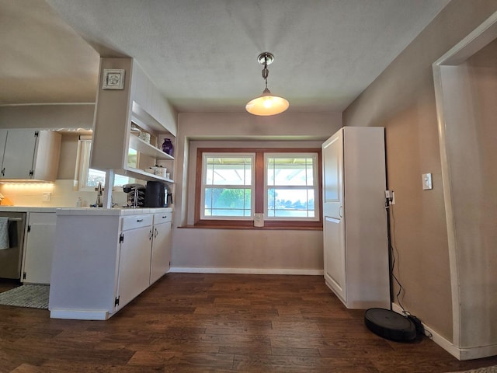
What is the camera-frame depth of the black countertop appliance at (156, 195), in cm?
284.2
